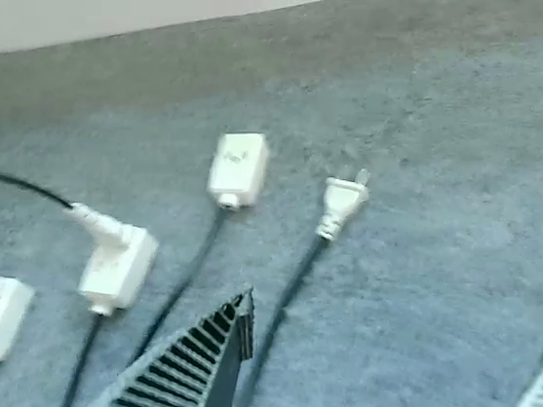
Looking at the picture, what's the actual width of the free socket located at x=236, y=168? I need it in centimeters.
3.5 centimeters
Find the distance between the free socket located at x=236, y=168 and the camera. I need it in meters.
0.278 meters
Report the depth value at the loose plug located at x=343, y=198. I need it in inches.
10.1 inches
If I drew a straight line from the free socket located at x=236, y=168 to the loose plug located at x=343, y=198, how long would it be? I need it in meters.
0.071 meters
